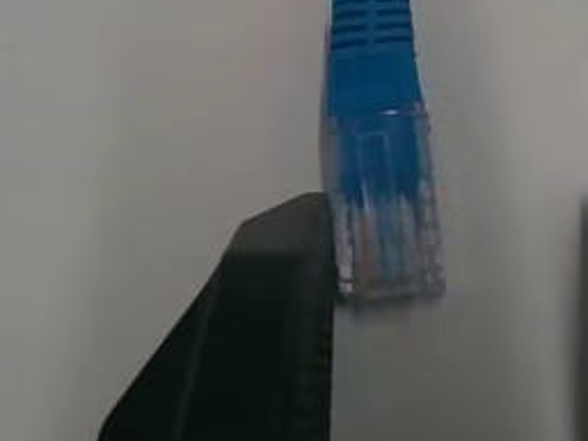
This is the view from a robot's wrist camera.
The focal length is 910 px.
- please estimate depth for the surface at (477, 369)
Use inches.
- It's about 3.8 inches away.
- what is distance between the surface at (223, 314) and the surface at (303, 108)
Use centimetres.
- That's roughly 4.1 centimetres.
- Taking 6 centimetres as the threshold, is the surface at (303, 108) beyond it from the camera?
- yes
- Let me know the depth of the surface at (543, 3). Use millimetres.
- Its depth is about 111 millimetres.
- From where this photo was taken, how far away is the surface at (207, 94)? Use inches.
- The depth is 4.5 inches.
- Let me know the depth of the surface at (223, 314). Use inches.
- Around 3.1 inches.
